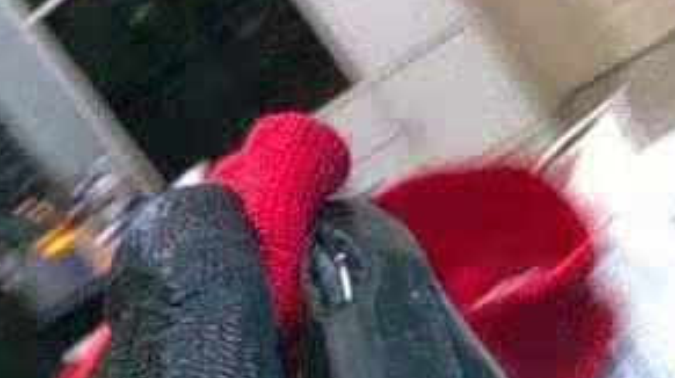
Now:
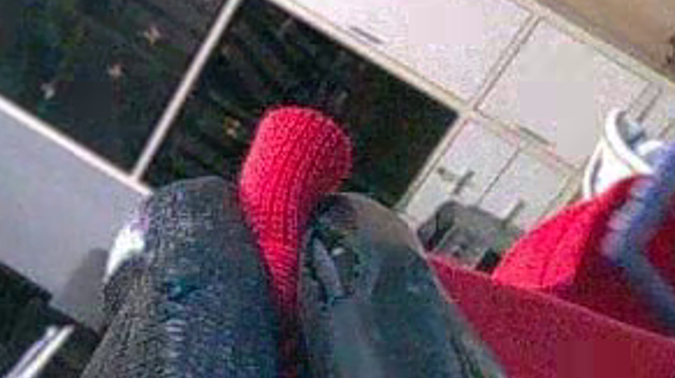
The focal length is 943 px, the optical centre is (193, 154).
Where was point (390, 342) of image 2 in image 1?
on the gripper
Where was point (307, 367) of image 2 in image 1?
on the gripper
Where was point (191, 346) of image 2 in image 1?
on the gripper
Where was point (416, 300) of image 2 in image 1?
on the gripper
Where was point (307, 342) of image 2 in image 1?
on the gripper
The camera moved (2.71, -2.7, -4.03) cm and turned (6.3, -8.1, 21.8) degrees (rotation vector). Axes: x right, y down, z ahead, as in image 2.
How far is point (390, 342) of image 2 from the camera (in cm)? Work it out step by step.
Match in image 1: it moves with the camera, so can't triangulate
Estimated depth ≈ 6.7 cm
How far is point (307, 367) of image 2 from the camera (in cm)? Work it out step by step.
Match in image 1: it moves with the camera, so can't triangulate
Estimated depth ≈ 7.4 cm
